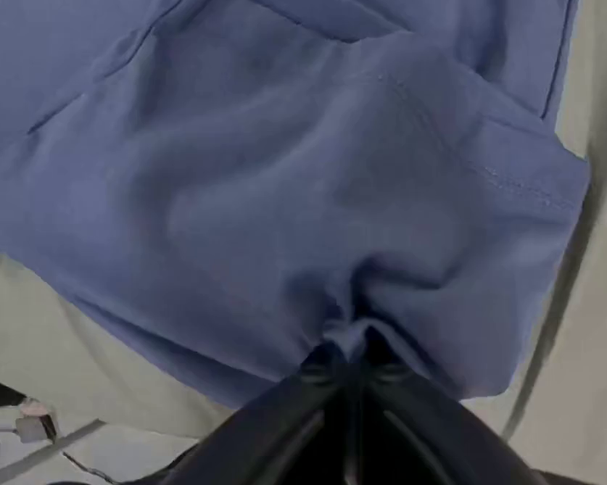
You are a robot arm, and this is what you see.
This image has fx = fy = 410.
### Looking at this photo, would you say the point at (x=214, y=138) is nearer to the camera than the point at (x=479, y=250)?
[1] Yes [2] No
[2] No

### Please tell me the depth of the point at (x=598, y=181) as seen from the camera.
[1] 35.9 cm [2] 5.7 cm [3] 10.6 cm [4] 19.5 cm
[3] 10.6 cm

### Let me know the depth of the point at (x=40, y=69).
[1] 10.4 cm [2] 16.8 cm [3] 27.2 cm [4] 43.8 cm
[2] 16.8 cm

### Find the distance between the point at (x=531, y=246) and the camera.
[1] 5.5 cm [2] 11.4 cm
[2] 11.4 cm

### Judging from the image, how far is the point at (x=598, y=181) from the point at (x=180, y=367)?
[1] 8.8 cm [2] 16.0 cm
[2] 16.0 cm

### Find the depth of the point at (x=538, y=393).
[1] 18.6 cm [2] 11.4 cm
[2] 11.4 cm

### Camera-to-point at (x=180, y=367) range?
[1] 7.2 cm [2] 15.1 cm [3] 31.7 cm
[2] 15.1 cm

